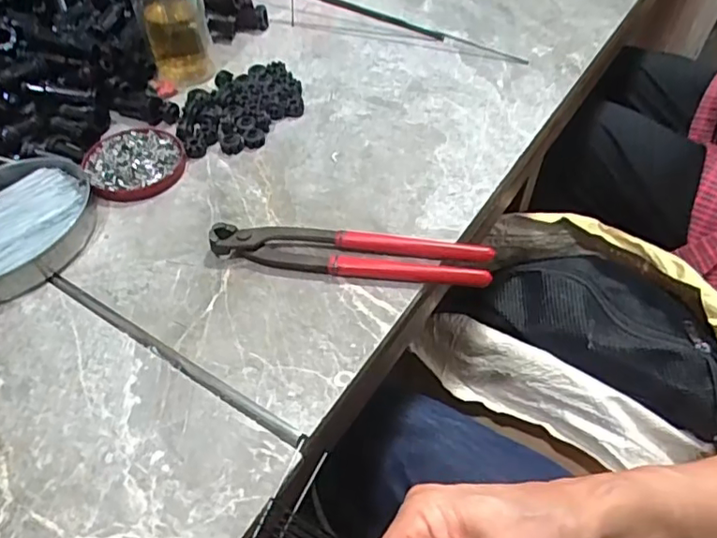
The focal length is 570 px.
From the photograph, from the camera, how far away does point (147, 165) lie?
48.1 centimetres

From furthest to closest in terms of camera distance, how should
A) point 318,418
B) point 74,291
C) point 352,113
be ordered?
point 352,113 > point 74,291 > point 318,418

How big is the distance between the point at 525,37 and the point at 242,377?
0.463 m

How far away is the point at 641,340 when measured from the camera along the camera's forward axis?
564 millimetres

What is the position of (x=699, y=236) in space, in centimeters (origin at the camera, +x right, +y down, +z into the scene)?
(40.8, -3.9, 68.6)

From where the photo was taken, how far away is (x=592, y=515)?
27.4 centimetres

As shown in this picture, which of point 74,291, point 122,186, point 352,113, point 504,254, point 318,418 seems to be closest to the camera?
point 318,418

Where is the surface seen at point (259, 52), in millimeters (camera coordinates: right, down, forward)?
(-105, -229, 608)

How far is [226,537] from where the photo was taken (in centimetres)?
29.9

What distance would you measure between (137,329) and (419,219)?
21.9 centimetres

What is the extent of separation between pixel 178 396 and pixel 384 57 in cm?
40.5

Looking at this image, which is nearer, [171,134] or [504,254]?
[171,134]

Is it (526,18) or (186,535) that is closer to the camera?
(186,535)

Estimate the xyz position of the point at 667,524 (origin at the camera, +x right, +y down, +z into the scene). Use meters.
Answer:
(0.156, 0.128, 0.288)

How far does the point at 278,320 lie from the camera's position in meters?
0.391

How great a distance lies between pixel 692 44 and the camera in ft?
4.138

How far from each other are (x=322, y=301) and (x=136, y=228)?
164mm

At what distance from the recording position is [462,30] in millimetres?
628

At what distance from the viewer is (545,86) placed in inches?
21.88

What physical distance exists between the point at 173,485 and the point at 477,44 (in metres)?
0.510

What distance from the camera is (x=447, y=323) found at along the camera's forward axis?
647mm

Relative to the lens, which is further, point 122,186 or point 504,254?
point 504,254

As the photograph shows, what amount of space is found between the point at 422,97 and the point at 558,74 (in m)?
0.142
